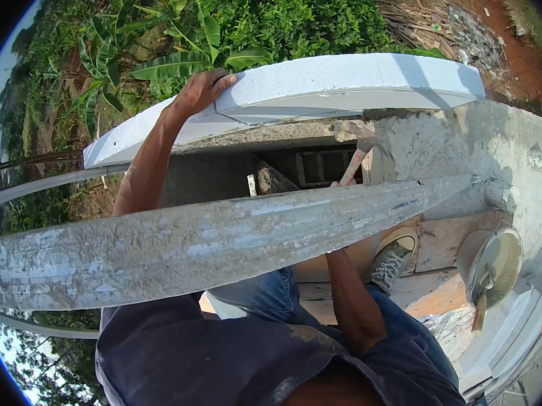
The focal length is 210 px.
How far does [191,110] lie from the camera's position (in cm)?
32.7

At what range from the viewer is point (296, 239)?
89 millimetres

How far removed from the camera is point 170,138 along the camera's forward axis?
0.310 meters

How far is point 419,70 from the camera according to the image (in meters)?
0.262

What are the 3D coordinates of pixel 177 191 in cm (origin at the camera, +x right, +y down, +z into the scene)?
(-58.1, -7.3, 120.4)

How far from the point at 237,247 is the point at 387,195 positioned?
4.42 inches

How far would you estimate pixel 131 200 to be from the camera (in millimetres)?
257

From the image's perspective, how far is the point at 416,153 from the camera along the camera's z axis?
487 mm

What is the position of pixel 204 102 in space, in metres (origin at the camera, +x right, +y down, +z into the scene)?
(-0.124, -0.184, 0.339)

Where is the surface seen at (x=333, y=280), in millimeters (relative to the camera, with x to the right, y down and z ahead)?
(126, 157, 390)

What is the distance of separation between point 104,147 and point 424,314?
3.962ft

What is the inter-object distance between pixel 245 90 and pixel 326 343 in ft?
1.507

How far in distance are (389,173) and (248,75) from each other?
0.490m

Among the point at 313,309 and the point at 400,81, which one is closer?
the point at 400,81

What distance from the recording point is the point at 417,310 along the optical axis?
0.515m

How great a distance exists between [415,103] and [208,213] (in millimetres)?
644

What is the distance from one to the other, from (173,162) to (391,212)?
117.9 centimetres

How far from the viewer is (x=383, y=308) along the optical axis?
362mm

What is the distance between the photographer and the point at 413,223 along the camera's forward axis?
47.1 centimetres
